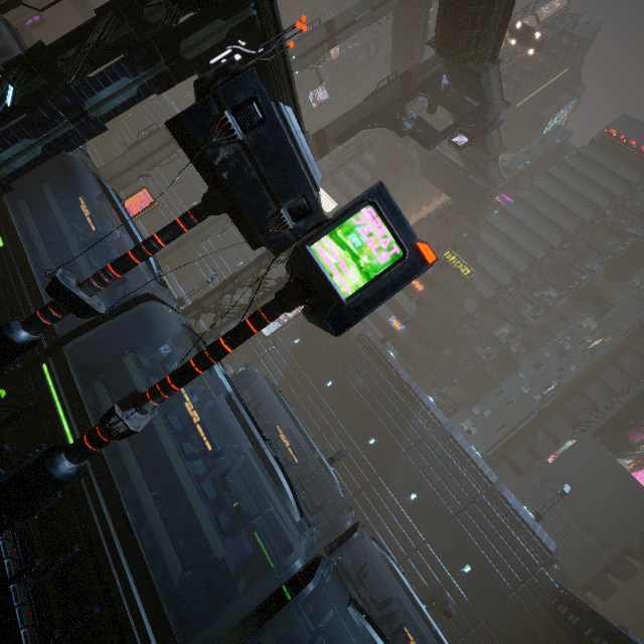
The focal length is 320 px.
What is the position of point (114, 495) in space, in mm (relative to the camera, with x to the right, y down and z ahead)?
(-4784, 3997, 7414)

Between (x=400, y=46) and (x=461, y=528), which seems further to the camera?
(x=400, y=46)

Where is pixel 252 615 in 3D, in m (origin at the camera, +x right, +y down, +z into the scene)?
(-1.71, 7.16, 7.86)

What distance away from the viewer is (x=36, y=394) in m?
8.62

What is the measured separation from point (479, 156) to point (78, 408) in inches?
1655

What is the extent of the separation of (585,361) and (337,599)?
4338 cm

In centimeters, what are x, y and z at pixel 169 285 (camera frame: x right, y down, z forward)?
(-1610, -388, 3400)

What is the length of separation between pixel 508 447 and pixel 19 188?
161ft

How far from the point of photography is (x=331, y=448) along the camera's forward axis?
97.5ft

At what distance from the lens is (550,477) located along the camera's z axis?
35688 millimetres

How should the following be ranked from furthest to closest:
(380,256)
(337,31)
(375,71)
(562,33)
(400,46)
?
(375,71), (562,33), (400,46), (337,31), (380,256)

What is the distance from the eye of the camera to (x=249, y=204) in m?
5.51

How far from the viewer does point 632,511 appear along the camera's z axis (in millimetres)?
33625

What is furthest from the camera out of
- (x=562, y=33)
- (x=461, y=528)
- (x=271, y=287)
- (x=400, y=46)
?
(x=562, y=33)

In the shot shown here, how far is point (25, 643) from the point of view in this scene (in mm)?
5434

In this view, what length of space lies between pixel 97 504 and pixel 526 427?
46033 millimetres

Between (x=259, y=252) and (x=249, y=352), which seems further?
(x=259, y=252)

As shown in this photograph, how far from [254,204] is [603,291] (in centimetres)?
5429

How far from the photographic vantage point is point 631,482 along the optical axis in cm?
3447

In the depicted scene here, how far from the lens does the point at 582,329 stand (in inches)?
1650

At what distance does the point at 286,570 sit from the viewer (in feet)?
22.4

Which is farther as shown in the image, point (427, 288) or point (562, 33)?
point (562, 33)

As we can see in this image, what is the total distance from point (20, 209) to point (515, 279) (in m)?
50.0
